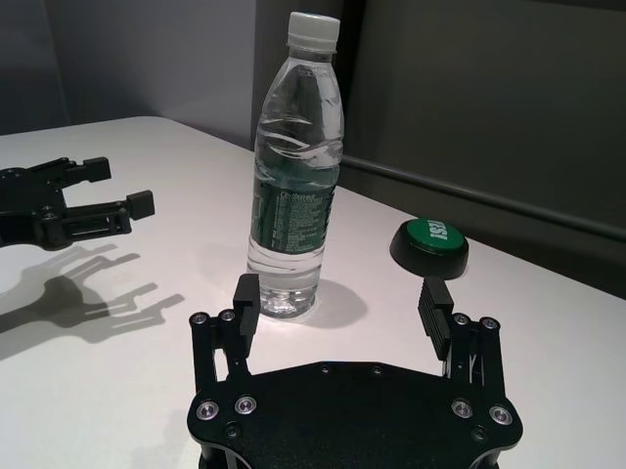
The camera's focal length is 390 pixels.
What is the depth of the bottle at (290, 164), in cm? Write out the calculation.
Physical size ≈ 5.7 cm
Endpoints: (256, 162), (339, 168)
Size in the image = √((339 - 256)² + (168 - 162)²) = 83 px
Depth = focal length · physical size / size in the image = 390 · 5.7 / 83 = 26.8 cm
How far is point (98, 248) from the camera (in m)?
0.365
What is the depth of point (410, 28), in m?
0.775
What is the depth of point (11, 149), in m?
0.533
